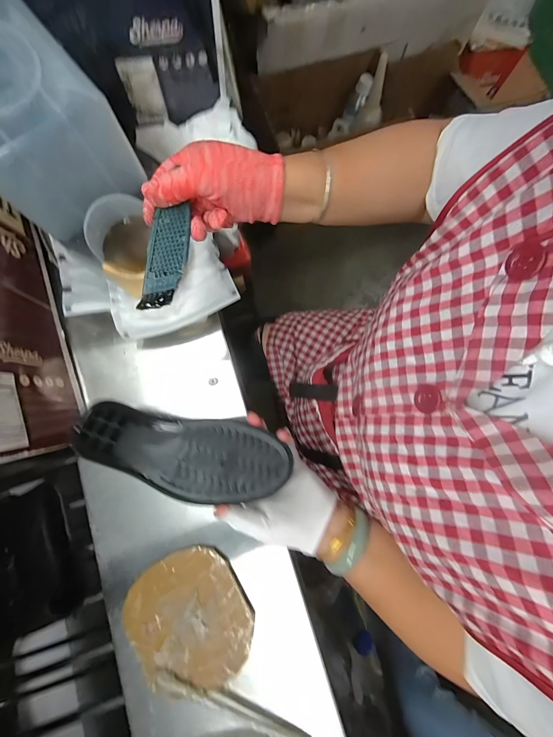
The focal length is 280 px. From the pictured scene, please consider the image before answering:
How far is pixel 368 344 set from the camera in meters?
0.30

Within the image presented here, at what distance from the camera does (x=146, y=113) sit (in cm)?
42.0

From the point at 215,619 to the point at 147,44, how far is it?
2.310 ft

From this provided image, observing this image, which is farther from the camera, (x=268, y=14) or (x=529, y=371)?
(x=268, y=14)

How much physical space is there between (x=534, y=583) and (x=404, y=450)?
0.10 metres

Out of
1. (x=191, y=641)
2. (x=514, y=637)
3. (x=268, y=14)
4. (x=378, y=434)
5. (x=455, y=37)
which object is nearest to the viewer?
(x=514, y=637)

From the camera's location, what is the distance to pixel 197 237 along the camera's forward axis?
278 mm

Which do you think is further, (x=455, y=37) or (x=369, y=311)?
(x=455, y=37)

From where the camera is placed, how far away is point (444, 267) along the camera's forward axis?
0.24 meters

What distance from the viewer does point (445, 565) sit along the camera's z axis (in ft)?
0.67

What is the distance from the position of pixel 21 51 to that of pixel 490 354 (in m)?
0.47

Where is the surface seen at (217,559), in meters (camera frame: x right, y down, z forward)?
(-0.075, 0.245, 0.365)

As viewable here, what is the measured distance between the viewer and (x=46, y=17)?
0.30m

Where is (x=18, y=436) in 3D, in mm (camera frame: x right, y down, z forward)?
(-269, 71, 300)

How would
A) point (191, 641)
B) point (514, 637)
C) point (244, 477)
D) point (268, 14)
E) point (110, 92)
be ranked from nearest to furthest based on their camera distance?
1. point (514, 637)
2. point (244, 477)
3. point (191, 641)
4. point (110, 92)
5. point (268, 14)

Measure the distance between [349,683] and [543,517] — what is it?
82.2 cm

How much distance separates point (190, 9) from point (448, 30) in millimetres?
1151

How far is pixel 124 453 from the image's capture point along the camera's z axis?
1.028ft

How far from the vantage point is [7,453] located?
0.29 m

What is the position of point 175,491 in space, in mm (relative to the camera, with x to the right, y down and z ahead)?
(-104, 127, 294)

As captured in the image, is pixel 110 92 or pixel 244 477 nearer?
pixel 244 477

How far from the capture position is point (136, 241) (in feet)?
1.26

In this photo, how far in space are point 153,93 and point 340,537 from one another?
2.024ft
